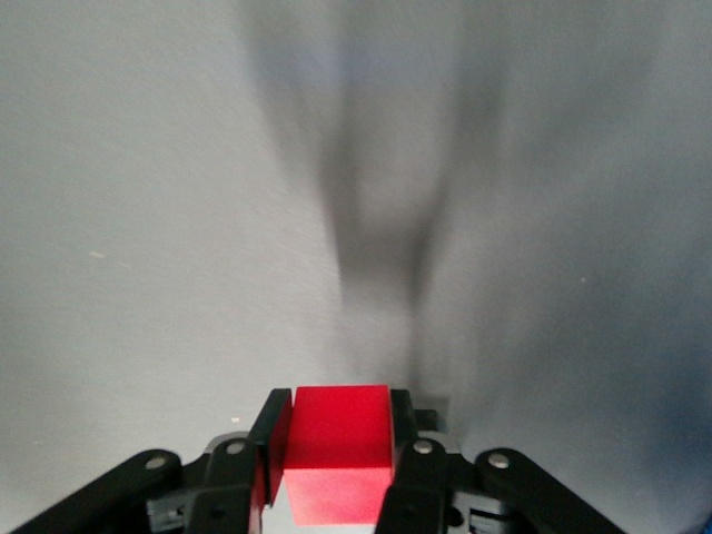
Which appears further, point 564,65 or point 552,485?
point 564,65

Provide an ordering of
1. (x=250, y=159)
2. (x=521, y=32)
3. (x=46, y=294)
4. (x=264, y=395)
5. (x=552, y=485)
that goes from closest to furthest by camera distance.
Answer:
(x=552, y=485) → (x=521, y=32) → (x=250, y=159) → (x=46, y=294) → (x=264, y=395)

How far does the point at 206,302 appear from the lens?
0.679ft

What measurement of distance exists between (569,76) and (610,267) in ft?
0.289

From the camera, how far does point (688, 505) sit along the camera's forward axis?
0.915 feet

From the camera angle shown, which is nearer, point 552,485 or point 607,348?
point 552,485

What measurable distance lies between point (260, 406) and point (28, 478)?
185 mm

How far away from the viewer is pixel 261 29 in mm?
141

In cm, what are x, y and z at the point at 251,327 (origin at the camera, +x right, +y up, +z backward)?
(-5.4, -3.0, -21.7)

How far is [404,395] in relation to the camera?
0.499 feet

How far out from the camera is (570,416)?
0.793 feet

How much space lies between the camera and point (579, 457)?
0.847ft

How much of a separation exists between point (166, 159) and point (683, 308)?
235mm

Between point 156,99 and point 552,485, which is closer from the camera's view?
point 552,485

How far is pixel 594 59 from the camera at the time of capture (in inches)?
5.57

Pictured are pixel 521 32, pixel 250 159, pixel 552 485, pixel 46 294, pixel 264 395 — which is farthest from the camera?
pixel 264 395

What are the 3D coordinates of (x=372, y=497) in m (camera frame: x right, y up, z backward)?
(0.004, -0.074, -0.138)

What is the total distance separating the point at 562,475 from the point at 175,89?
297 millimetres

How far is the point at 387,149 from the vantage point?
6.43 inches

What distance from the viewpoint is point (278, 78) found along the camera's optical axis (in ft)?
0.488

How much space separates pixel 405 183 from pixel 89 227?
0.443 ft

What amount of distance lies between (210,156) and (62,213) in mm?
72

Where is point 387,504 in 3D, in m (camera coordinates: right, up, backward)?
(0.006, -0.049, -0.089)
